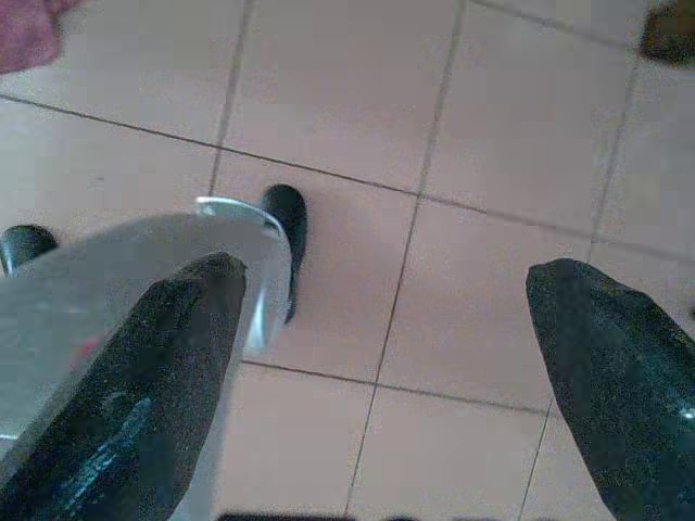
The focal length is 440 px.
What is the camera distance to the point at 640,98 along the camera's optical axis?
0.668 meters

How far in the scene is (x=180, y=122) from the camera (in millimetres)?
598

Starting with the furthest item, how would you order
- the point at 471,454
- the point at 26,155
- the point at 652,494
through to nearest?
1. the point at 471,454
2. the point at 26,155
3. the point at 652,494

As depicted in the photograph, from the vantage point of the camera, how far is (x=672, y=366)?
6.1 cm

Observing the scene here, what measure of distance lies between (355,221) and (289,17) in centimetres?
29.2

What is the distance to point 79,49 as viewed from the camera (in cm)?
57.7

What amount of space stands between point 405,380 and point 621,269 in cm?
38.7

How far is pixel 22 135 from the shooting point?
0.579 m

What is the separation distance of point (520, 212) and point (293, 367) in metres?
0.414

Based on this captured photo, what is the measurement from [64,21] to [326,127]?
0.361 meters

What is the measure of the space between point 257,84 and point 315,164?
0.133m

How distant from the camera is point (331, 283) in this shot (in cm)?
64.2

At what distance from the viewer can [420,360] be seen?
2.202 feet

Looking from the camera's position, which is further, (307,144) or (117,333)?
(307,144)

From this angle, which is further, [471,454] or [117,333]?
[471,454]

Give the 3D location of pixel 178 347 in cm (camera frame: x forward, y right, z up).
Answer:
(6.8, -2.6, -1.5)

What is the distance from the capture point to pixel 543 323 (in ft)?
0.307

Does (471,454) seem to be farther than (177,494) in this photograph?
Yes

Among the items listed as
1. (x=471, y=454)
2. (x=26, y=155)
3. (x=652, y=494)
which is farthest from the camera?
(x=471, y=454)

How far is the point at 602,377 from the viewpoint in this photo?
7.2 cm

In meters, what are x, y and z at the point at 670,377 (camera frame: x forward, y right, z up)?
(0.060, 0.046, -0.018)

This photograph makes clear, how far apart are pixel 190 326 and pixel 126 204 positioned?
0.598m

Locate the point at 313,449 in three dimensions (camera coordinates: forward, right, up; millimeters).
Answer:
(666, -47, -308)
